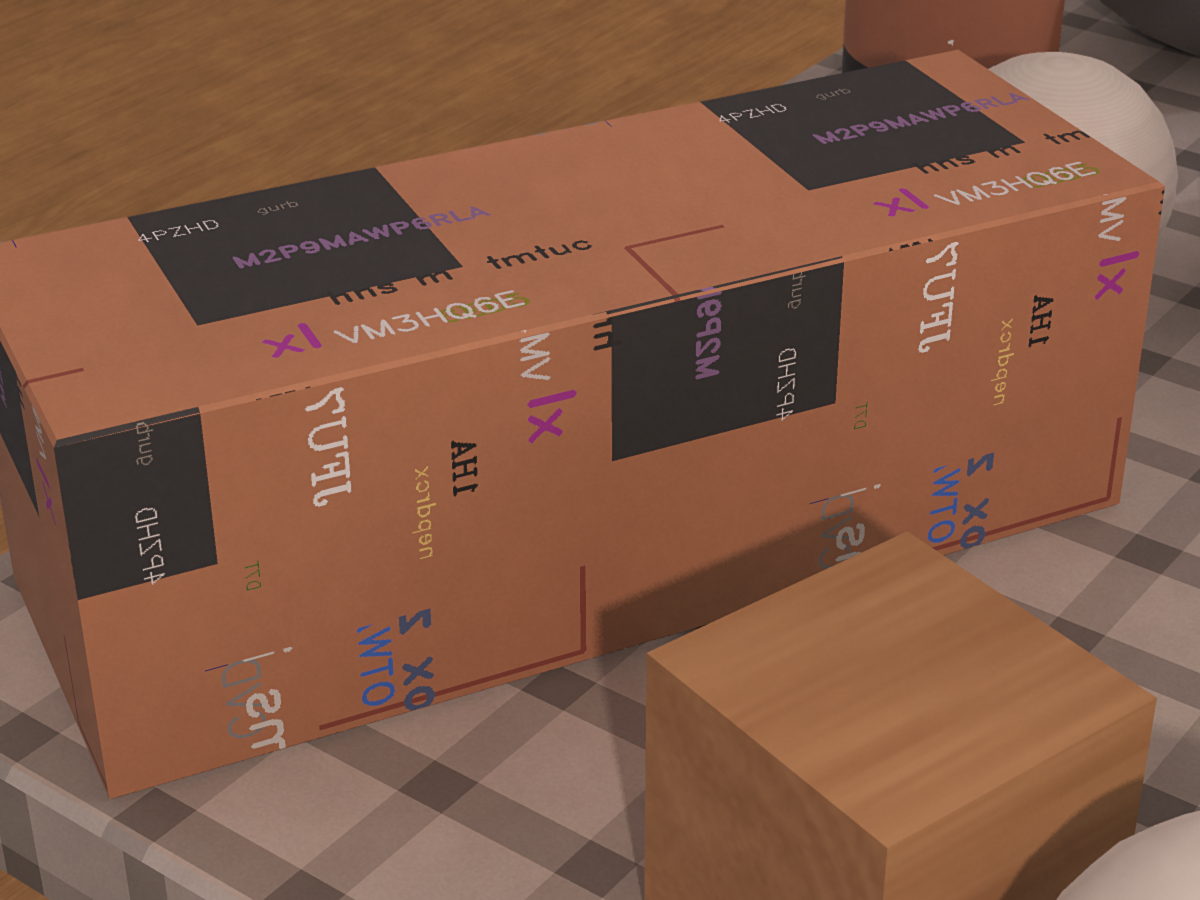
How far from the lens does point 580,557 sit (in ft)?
1.327

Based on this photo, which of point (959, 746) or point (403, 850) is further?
point (403, 850)

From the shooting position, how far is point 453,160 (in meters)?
0.430

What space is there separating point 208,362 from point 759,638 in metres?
0.100

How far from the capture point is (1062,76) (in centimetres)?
50.0

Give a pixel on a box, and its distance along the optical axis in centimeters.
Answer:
(551, 397), 38.4 centimeters

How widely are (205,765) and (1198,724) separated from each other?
6.81 inches

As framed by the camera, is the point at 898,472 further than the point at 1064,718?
Yes

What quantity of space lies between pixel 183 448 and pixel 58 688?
0.252 feet

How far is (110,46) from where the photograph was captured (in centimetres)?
284.5

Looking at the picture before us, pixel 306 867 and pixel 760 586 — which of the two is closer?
pixel 306 867

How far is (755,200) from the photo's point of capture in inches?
16.35

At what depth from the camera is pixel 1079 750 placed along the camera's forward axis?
1.050ft

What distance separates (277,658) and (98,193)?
2195 millimetres

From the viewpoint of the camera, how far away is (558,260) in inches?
15.60

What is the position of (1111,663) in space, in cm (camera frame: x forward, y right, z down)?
(41.7, 9.3, 3.9)

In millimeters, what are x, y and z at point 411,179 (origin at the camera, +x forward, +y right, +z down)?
(423, -35, -50)

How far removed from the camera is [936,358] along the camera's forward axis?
0.418m
